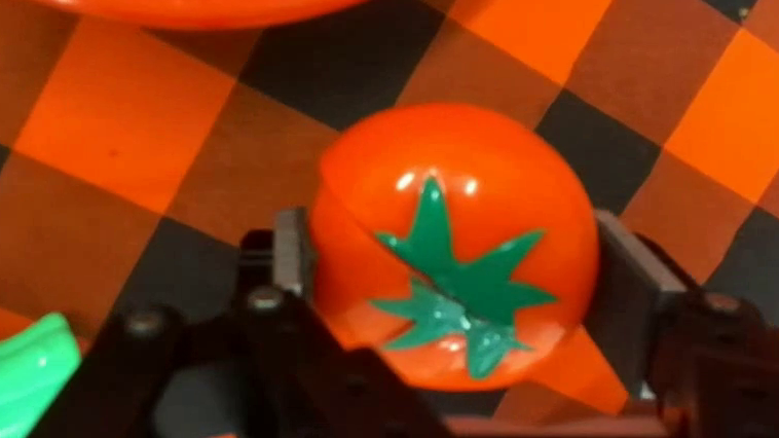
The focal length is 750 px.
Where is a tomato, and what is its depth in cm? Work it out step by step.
Location: (431, 149)
Endpoints: (454, 104), (454, 390)
Apparent size = 390 - 104 = 286 px
True size ≈ 5.8 cm
Depth = focal length × true size / apparent size = 750 × 5.8 / 286 = 15.2 cm
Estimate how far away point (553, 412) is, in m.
0.245
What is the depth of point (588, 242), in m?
0.150
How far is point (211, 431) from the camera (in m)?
0.117
